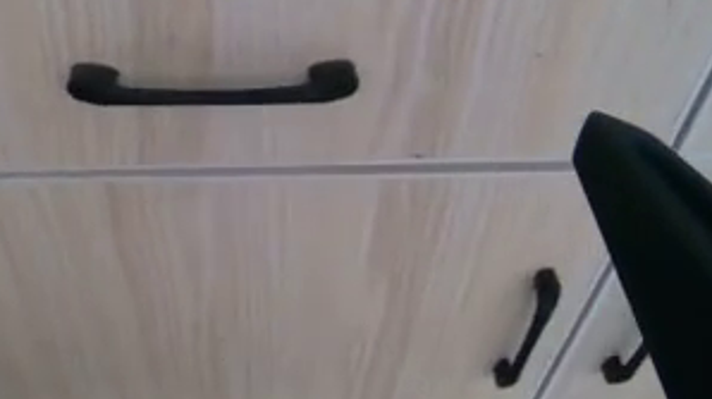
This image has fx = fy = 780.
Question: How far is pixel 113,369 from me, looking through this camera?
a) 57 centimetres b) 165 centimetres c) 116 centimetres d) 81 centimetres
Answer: a) 57 centimetres

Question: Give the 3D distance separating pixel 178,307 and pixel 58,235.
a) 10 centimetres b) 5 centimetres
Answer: a) 10 centimetres

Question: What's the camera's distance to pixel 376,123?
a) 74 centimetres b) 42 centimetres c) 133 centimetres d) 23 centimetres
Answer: b) 42 centimetres

